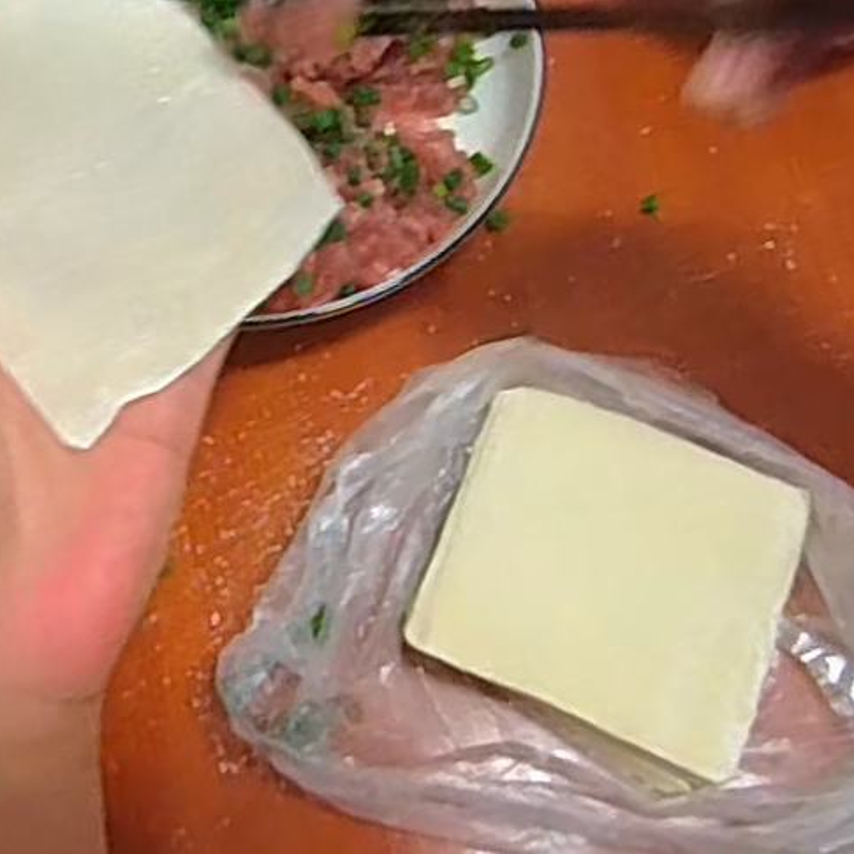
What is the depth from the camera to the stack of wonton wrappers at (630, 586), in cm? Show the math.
Edge pixels: (443, 519), (775, 652)
True span across the line of sight ≈ 10.0 cm
Span in pixels = √((775 − 443)² + (652 − 519)²) = 358 px
Focal length ≈ 1130 px
Distance from the camera = focal length × true span / span in pixels = 1130 × 10.0 / 358 = 31.6 cm
